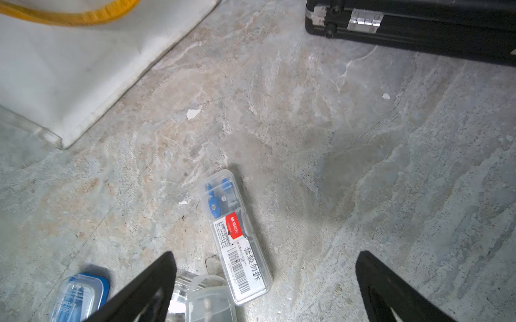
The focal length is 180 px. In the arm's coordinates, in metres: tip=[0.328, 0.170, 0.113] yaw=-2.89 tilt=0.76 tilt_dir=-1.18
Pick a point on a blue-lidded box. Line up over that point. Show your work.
Blue-lidded box: pixel (83, 289)
Spot straight below the gripper: (276, 238)
Error right in the image ≈ -0.213 m
Error up in the image ≈ -0.052 m
Image right, in the arm's axes = (cos(yaw), sin(yaw)) = (cos(-2.89), sin(-2.89)) = (-0.969, -0.249)
Image up, in the arm's axes = (-sin(yaw), cos(yaw)) = (0.249, -0.969)
Move = error right × image right + error up × image up = -0.213 × (-0.969, -0.249) + (-0.052) × (0.249, -0.969) = (0.193, 0.103) m
Target = tip + move = (0.328, 0.170) + (0.193, 0.103) = (0.521, 0.273) m
Length of the move = √(0.193² + 0.103²) = 0.219 m
Lined up before moving (within 0.02 m)? 0.219 ≥ 0.02, so no
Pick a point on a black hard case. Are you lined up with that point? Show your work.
Black hard case: pixel (461, 28)
Spot straight below the gripper: (276, 238)
Error right in the image ≈ 0.188 m
Error up in the image ≈ 0.189 m
Image right, in the arm's axes = (cos(yaw), sin(yaw)) = (cos(-2.89), sin(-2.89)) = (-0.969, -0.249)
Image up, in the arm's axes = (-sin(yaw), cos(yaw)) = (0.249, -0.969)
Move = error right × image right + error up × image up = 0.188 × (-0.969, -0.249) + 0.189 × (0.249, -0.969) = (-0.135, -0.230) m
Target = tip + move = (0.328, 0.170) + (-0.135, -0.230) = (0.193, -0.060) m
Length of the move = √((-0.135)² + (-0.230)²) = 0.267 m
Lined up (within 0.02 m)? 0.267 ≥ 0.02, so no
